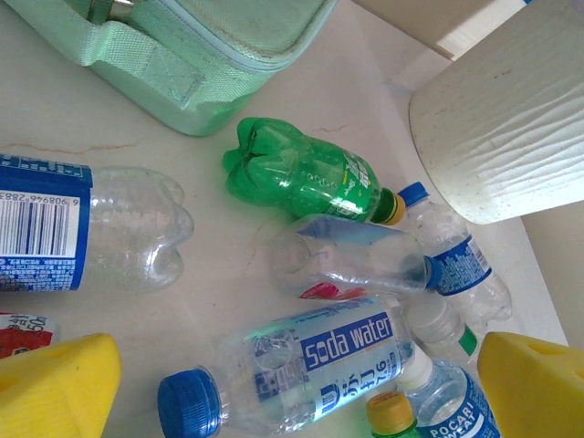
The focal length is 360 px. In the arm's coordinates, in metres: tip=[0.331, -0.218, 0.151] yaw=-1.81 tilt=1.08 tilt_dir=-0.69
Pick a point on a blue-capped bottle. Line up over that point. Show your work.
Blue-capped bottle: pixel (278, 376)
Spot straight below the gripper: (141, 376)
Offset right in the picture: about 0.050 m
Offset up in the picture: about 0.000 m
Picture right, in the arm's axes = (cos(yaw), sin(yaw)) = (cos(-1.81), sin(-1.81)) = (-0.237, -0.972)
Picture up, in the arm's axes = (-sin(yaw), cos(yaw)) = (0.972, -0.237)
Move = offset right * picture right + offset up * picture up = 0.050 * (-0.237, -0.972) + 0.000 * (0.972, -0.237) = (-0.012, -0.049) m
Target = tip + move = (0.331, -0.218) + (-0.012, -0.049) = (0.319, -0.267) m
Length of the move = sqrt((-0.012)^2 + (-0.049)^2) = 0.050 m
Lined up before moving (within 0.02 m)? 0.050 >= 0.02, so no
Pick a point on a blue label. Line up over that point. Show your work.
Blue label: pixel (46, 195)
Spot straight below the gripper: (141, 376)
Offset right in the picture: about -0.065 m
Offset up in the picture: about 0.059 m
Picture right, in the arm's axes = (cos(yaw), sin(yaw)) = (cos(-1.81), sin(-1.81)) = (-0.237, -0.972)
Picture up, in the arm's axes = (-sin(yaw), cos(yaw)) = (0.972, -0.237)
Move = offset right * picture right + offset up * picture up = -0.065 * (-0.237, -0.972) + 0.059 * (0.972, -0.237) = (0.073, 0.049) m
Target = tip + move = (0.331, -0.218) + (0.073, 0.049) = (0.404, -0.169) m
Length of the move = sqrt(0.073^2 + 0.049^2) = 0.088 m
Lined up before moving (within 0.02 m)? 0.088 >= 0.02, so no
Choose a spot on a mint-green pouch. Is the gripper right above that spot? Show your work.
Mint-green pouch: pixel (192, 59)
Spot straight below the gripper: (141, 376)
Offset right in the picture: about -0.023 m (measured parallel to the ground, though from here the point appears right of the landing spot)
Offset up in the picture: about 0.157 m
Picture right, in the arm's axes = (cos(yaw), sin(yaw)) = (cos(-1.81), sin(-1.81)) = (-0.237, -0.972)
Picture up, in the arm's axes = (-sin(yaw), cos(yaw)) = (0.972, -0.237)
Move = offset right * picture right + offset up * picture up = -0.023 * (-0.237, -0.972) + 0.157 * (0.972, -0.237) = (0.158, -0.015) m
Target = tip + move = (0.331, -0.218) + (0.158, -0.015) = (0.489, -0.233) m
Length of the move = sqrt(0.158^2 + (-0.015)^2) = 0.159 m
Lined up (within 0.02 m)? 0.159 >= 0.02, so no
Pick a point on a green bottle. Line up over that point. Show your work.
Green bottle: pixel (293, 171)
Spot straight below the gripper: (141, 376)
Offset right in the picture: about 0.058 m
Offset up in the picture: about 0.123 m
Picture right, in the arm's axes = (cos(yaw), sin(yaw)) = (cos(-1.81), sin(-1.81)) = (-0.237, -0.972)
Picture up, in the arm's axes = (-sin(yaw), cos(yaw)) = (0.972, -0.237)
Move = offset right * picture right + offset up * picture up = 0.058 * (-0.237, -0.972) + 0.123 * (0.972, -0.237) = (0.106, -0.086) m
Target = tip + move = (0.331, -0.218) + (0.106, -0.086) = (0.437, -0.304) m
Length of the move = sqrt(0.106^2 + (-0.086)^2) = 0.136 m
Lined up before moving (within 0.02 m)? 0.136 >= 0.02, so no
